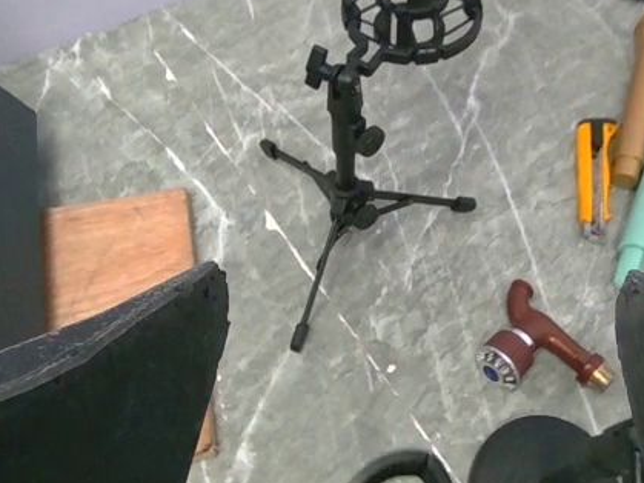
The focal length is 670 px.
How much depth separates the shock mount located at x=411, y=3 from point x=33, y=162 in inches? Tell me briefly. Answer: 5.7 inches behind.
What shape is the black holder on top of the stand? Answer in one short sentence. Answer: It is a round, open cage.
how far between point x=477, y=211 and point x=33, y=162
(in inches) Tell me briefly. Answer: About 14.5 inches apart.
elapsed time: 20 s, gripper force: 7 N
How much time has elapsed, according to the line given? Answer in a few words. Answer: 20 s
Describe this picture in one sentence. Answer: A wrist or gripper camera looks down at a grey marble-patterned surface holding a small black tripod stand, a brown tap, a yellow utility knife, a wooden board and a few other items.
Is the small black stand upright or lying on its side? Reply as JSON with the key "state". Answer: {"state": "upright"}
